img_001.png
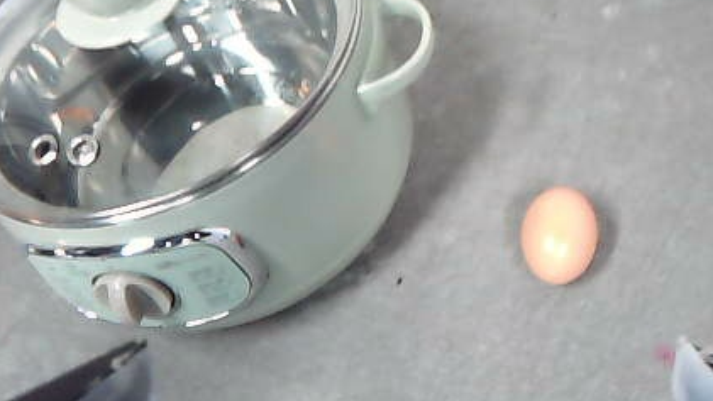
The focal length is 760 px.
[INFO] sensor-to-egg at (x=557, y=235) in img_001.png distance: 41.5 cm
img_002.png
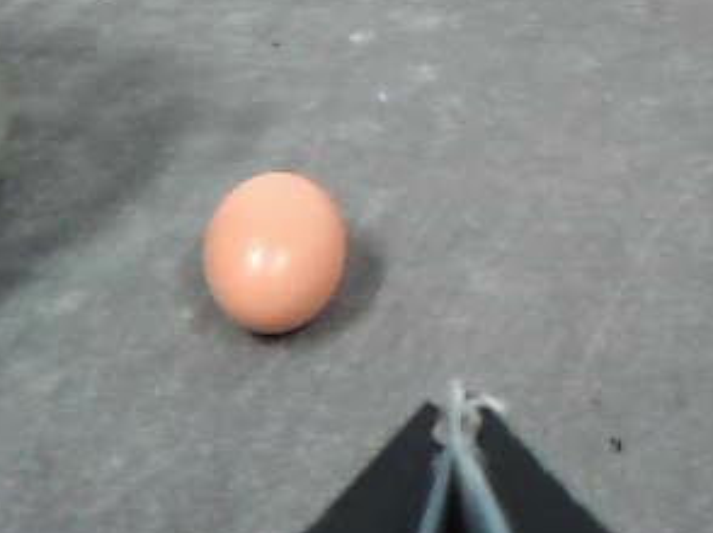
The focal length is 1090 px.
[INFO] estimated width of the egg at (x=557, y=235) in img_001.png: 4.5 cm
